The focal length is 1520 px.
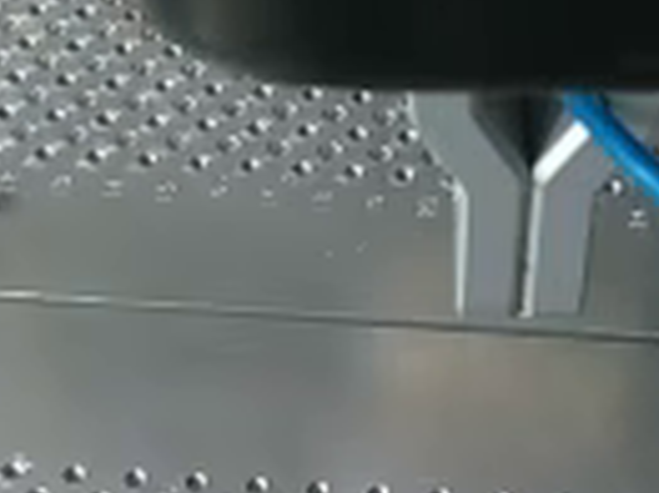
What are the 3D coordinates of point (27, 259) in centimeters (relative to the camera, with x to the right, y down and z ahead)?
(-11.0, 0.4, 56.4)

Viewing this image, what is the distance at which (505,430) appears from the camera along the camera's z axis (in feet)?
1.685

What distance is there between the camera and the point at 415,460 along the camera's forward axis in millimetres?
507

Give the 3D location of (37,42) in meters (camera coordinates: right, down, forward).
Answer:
(-0.120, -0.084, 0.635)

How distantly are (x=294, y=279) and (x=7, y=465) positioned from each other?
11.9 cm

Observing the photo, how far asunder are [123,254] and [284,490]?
11.6 cm

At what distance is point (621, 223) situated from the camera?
56.9 centimetres

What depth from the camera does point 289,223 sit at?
0.571m

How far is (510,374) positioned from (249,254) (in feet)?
0.352

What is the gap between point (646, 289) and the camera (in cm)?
54.9

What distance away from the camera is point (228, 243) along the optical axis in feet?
1.857

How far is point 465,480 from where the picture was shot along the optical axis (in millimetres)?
502

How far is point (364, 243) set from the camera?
56.5 cm

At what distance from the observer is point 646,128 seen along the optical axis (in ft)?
1.969

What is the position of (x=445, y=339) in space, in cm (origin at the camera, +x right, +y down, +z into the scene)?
(4.1, 3.3, 53.7)
